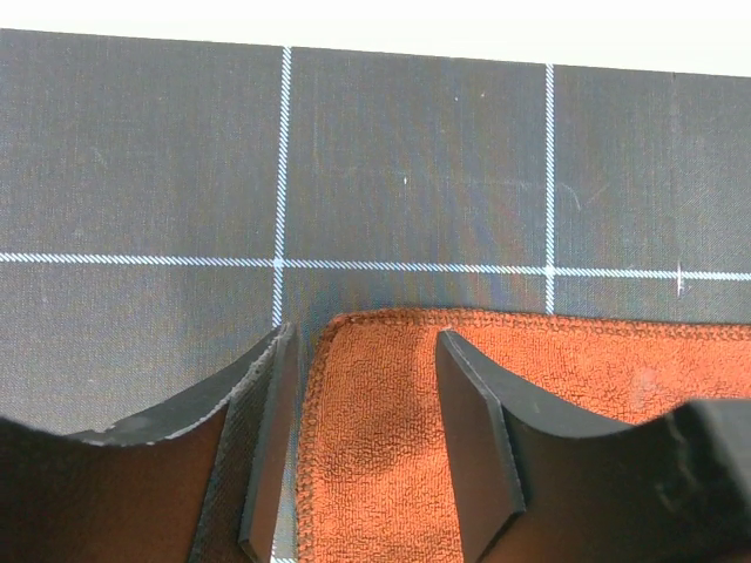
Measured from the fingertips, the brown towel seen at (373, 481) is 2.2 inches away.
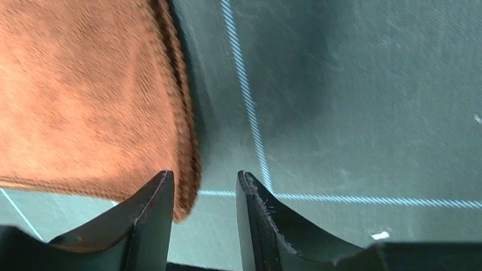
Measured from the fingertips, the brown towel seen at (60, 94) is 3.2 inches away.
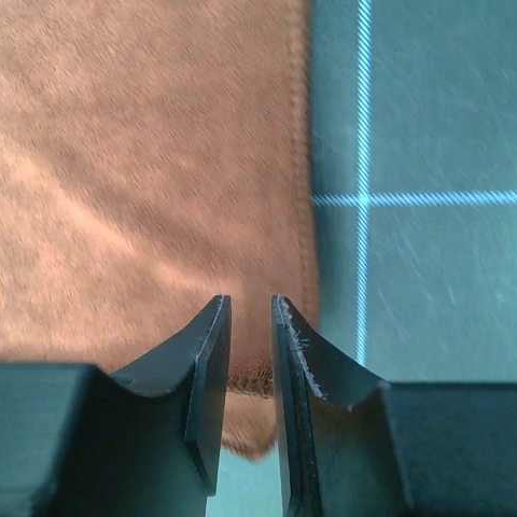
Measured from the fingertips, the brown towel seen at (110, 148) is 3.7 inches away.
